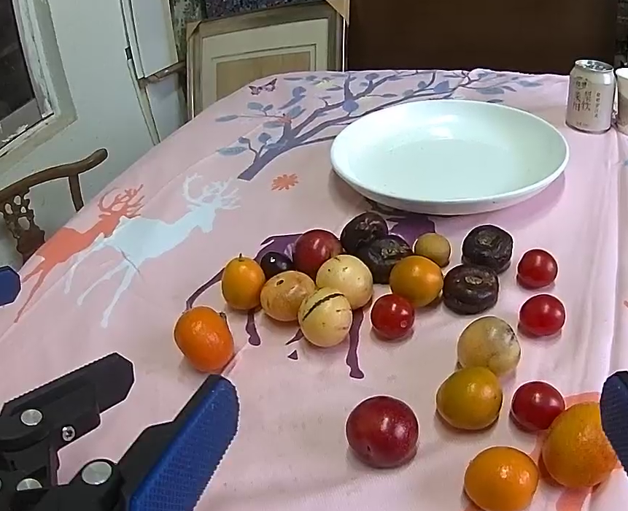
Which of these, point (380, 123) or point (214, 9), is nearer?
point (380, 123)

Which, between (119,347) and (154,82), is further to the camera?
(154,82)

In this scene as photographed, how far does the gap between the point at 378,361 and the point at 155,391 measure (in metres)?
0.165

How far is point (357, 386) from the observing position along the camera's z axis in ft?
0.922

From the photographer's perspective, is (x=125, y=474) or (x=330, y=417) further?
(x=330, y=417)

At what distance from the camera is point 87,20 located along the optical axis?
1.214 m

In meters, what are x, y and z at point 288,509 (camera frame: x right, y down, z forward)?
(-0.021, 0.138, 0.221)

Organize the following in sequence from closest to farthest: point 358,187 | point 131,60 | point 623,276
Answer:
point 623,276, point 358,187, point 131,60

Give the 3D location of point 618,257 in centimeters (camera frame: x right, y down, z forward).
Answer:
(24.9, 0.2, 31.1)

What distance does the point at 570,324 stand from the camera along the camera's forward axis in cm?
27.5

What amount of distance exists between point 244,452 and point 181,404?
0.216 feet

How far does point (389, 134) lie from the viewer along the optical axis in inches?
21.02

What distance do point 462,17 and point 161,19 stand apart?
108.4cm

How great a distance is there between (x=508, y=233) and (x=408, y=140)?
0.758 ft

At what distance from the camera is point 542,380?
9.72 inches

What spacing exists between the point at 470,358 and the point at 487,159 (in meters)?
0.294

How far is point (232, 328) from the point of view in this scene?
34.7 centimetres

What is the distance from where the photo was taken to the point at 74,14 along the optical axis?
116.6 centimetres

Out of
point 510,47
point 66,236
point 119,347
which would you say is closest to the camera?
point 119,347

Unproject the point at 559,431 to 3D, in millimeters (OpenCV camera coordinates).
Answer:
(117, 89, 186)

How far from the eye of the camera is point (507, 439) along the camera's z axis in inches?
8.79

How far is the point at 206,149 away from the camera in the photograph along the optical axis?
2.074 ft

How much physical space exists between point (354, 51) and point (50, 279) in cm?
118.4
